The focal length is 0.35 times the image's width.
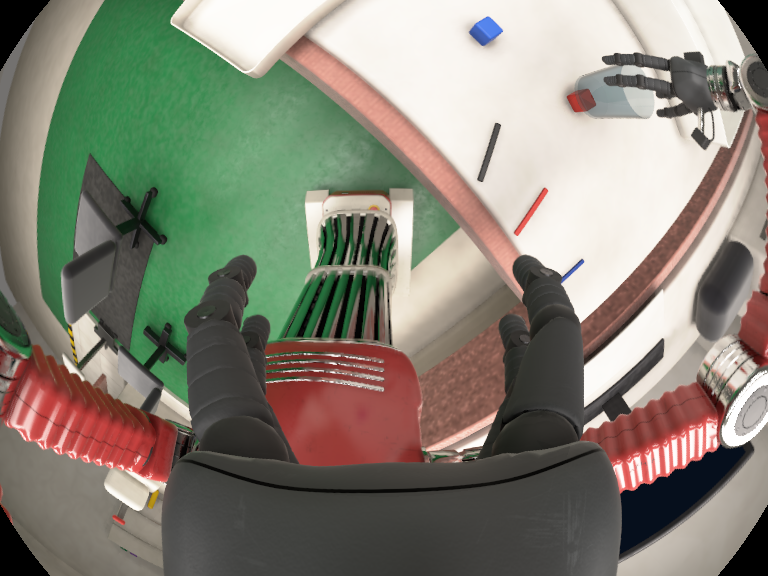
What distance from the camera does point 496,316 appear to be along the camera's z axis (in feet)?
4.419

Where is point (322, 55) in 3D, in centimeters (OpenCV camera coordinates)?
(-11.5, -43.3, 35.2)

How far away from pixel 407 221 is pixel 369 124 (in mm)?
673

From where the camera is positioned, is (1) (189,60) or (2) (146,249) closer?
(1) (189,60)

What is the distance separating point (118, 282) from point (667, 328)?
3.436m

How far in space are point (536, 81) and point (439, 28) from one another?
208 mm

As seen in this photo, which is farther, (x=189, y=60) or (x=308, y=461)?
(x=189, y=60)

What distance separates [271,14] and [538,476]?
2.084 ft

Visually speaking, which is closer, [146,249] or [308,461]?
[308,461]

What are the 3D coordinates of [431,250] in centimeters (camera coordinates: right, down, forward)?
(24.7, -19.5, 135.6)

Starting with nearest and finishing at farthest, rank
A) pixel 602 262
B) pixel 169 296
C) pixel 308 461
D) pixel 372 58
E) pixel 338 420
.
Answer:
pixel 308 461, pixel 338 420, pixel 372 58, pixel 602 262, pixel 169 296

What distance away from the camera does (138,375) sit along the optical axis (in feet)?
4.039

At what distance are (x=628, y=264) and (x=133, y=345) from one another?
11.197 ft

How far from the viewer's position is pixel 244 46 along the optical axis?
0.301 m

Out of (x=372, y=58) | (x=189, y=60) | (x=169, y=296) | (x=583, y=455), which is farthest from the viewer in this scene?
(x=169, y=296)

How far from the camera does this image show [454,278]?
1.442 metres

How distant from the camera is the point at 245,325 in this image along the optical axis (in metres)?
0.131

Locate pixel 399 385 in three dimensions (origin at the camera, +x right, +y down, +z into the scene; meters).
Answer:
(0.024, 0.148, 0.385)

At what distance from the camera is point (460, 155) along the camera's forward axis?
0.424 metres

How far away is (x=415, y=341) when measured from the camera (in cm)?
164.7

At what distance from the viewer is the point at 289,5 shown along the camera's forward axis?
26.6 cm

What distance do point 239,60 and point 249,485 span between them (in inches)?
23.46

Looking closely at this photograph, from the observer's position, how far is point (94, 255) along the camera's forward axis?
2.141ft
